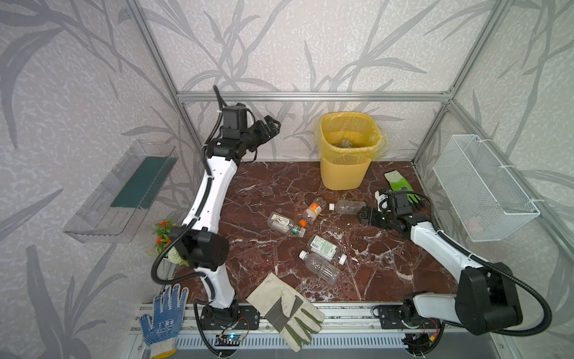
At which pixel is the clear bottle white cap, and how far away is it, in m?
(346, 143), 1.072 m
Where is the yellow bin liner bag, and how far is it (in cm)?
(354, 132), 109.8 cm
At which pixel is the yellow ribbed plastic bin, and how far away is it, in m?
(348, 141), 1.080 m
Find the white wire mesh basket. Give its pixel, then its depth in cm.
(488, 203), 65.2 cm
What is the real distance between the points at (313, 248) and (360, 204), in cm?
29.3
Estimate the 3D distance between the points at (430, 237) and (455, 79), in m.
0.76
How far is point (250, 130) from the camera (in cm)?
67.3
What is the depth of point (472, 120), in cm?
87.4
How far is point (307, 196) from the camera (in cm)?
109.2
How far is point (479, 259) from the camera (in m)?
0.45
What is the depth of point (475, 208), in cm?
82.0
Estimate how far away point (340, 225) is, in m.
0.99
